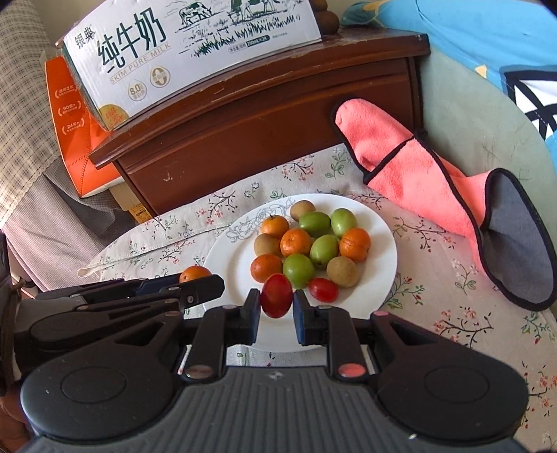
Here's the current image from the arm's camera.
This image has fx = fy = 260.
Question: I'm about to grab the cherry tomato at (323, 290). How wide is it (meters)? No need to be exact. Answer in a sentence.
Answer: A grasp on the cherry tomato at (323, 290) requires a jaw opening of about 0.02 meters.

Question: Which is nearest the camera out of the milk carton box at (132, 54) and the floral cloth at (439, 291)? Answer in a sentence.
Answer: Comparing the milk carton box at (132, 54) with the floral cloth at (439, 291), the nearer to the camera is the floral cloth.

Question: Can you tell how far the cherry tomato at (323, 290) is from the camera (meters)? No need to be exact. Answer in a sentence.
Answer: The distance from the camera to the cherry tomato at (323, 290) comes out to 0.22 meters.

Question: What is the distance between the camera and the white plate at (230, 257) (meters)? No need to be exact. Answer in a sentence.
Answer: From the look of it, the white plate at (230, 257) is 0.29 meters from the camera.

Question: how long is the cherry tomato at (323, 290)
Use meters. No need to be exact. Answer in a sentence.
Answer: The maximum extent of the cherry tomato at (323, 290) is roughly 0.03 meters.

